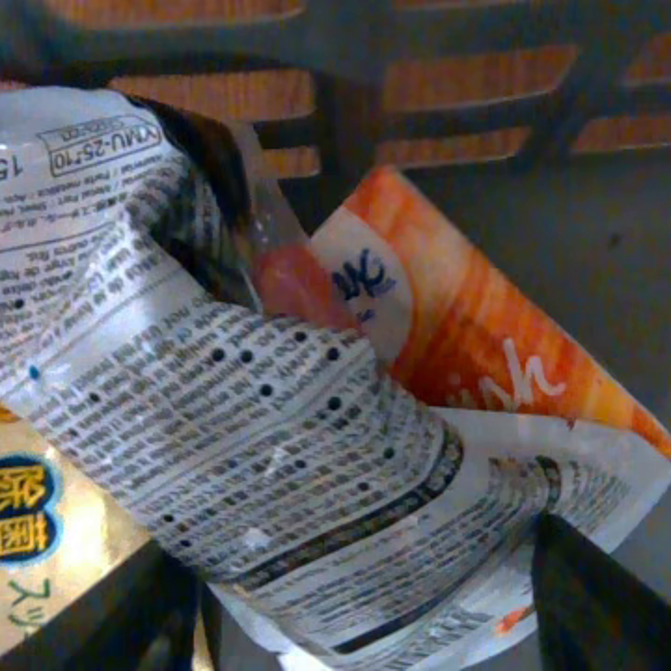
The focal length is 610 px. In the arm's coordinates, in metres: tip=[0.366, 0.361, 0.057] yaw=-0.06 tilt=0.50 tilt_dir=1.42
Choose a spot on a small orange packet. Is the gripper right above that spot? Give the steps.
Small orange packet: pixel (474, 347)
Where the gripper would land: (364, 550)
Error right in the picture ≈ 0.018 m
Error up in the picture ≈ 0.032 m
Picture right, in the arm's axes = (cos(yaw), sin(yaw)) = (cos(-0.06), sin(-0.06)) = (0.998, -0.060)
Picture up, in the arm's axes = (-sin(yaw), cos(yaw)) = (0.060, 0.998)
Move = error right × picture right + error up × picture up = 0.018 × (0.998, -0.060) + 0.032 × (0.060, 0.998) = (0.020, 0.031) m
Goal = tip + move = (0.366, 0.361) + (0.020, 0.031) = (0.386, 0.392) m
Distance to move = √(0.020² + 0.031²) = 0.037 m
Lined up (within 0.02 m)? 0.037 ≥ 0.02, so no
